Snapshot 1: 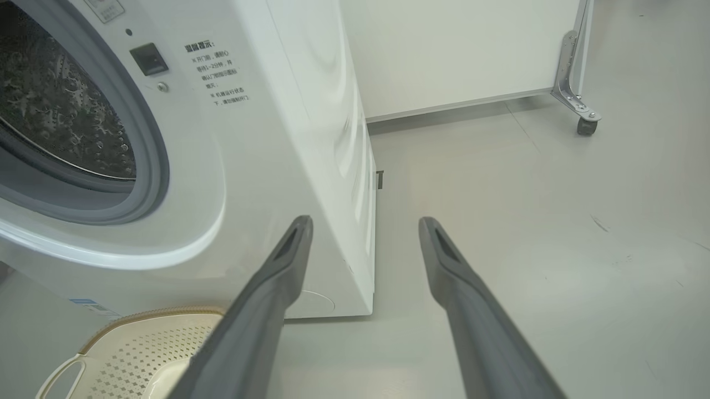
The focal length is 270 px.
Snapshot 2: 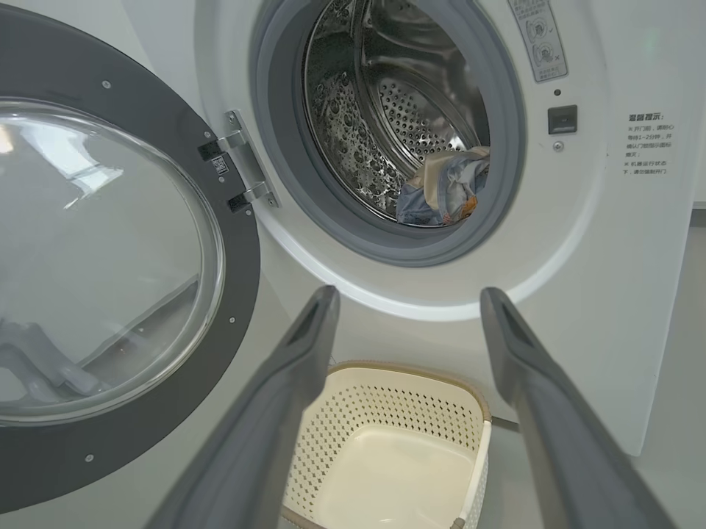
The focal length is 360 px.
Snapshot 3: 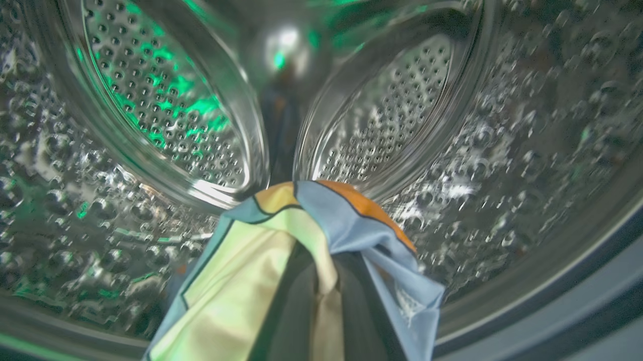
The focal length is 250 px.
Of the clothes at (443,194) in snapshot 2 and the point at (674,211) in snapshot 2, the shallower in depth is the point at (674,211) in snapshot 2.
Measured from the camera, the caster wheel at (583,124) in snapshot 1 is 66.5 centimetres away.
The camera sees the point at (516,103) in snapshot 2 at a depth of 26.5 centimetres.
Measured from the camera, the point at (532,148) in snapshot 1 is 68.3 centimetres away.
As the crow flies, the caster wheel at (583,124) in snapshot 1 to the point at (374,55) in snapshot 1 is 55.1 centimetres.
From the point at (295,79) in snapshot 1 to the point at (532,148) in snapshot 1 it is 67.5 centimetres.
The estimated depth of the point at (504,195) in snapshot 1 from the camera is 59.3 centimetres.
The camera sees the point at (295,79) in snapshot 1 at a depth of 23.5 centimetres.
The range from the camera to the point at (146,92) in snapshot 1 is 21.5 centimetres.
